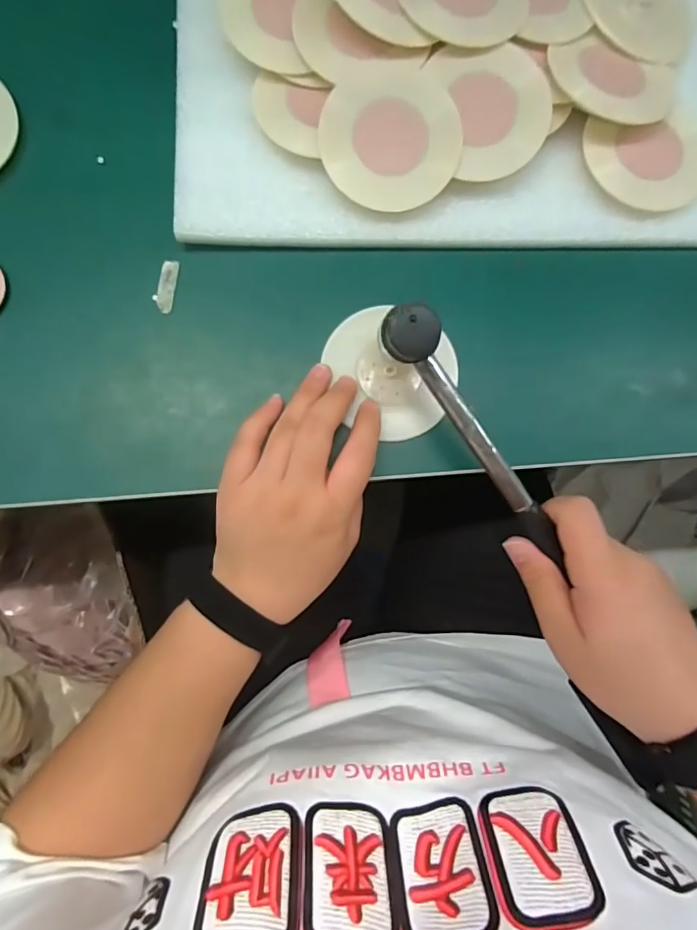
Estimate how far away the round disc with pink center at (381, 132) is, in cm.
29.9
